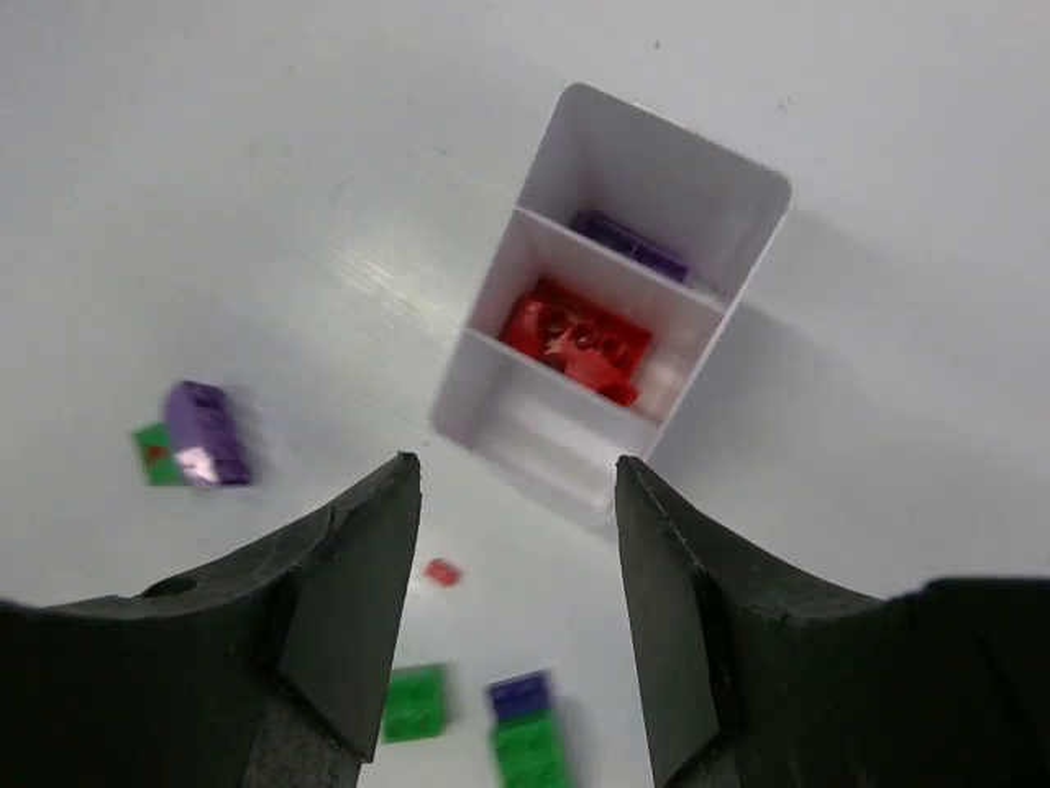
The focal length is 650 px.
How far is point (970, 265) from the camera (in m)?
0.346
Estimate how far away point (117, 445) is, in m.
0.397
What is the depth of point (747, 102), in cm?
37.3
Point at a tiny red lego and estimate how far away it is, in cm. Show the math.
Position in the image: (555, 327)
Edges: (516, 305), (635, 368)
Apparent span = √((635 - 516)² + (368 - 305)²) = 135 px
Actual span ≈ 6.8 cm
Distance from the camera = focal length · actual span / apparent span = 650 · 6.8 / 135 = 32.7 cm
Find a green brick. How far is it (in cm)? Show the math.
Position in the image: (414, 713)
Edges: (411, 668), (415, 738)
Apparent span = √((415 - 411)² + (738 - 668)²) = 70 px
Actual span ≈ 3.6 cm
Distance from the camera = focal length · actual span / apparent span = 650 · 3.6 / 70 = 33.4 cm
